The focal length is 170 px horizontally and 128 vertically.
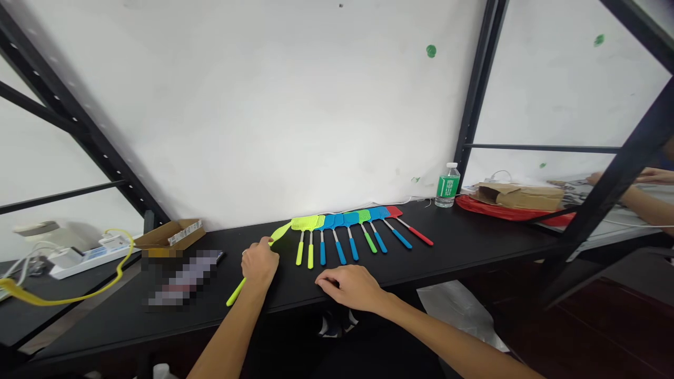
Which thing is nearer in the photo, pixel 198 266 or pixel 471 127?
pixel 198 266

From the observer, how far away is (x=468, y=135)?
0.641 metres

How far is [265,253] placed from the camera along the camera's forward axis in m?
0.396

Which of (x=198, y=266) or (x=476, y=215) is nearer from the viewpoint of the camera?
(x=198, y=266)

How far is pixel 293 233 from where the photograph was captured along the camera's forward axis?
1.846 ft

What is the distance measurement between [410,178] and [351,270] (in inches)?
21.80

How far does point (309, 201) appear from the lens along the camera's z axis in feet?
2.210

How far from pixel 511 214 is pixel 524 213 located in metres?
0.030

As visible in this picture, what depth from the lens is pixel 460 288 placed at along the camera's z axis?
0.965 meters

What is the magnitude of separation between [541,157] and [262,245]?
1345mm

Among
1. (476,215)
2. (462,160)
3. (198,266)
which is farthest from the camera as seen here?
(462,160)

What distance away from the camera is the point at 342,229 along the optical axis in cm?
56.5

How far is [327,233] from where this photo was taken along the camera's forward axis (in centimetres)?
55.2

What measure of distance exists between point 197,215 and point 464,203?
1013 mm

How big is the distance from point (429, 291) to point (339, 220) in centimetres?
93.4

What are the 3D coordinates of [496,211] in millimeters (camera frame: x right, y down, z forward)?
(512, 93, 549)

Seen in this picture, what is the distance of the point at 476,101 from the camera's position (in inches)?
22.48

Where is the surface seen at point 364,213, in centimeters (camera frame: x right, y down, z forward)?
(9.5, 12.3, 65.9)

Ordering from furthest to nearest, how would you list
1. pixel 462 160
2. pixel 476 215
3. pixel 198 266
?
pixel 462 160 > pixel 476 215 > pixel 198 266

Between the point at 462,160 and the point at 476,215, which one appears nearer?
the point at 476,215

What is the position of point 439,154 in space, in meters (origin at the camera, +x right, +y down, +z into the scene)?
(0.404, -0.193, 0.683)

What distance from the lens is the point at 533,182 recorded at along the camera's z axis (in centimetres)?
79.3

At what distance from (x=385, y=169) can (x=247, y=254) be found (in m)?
0.583
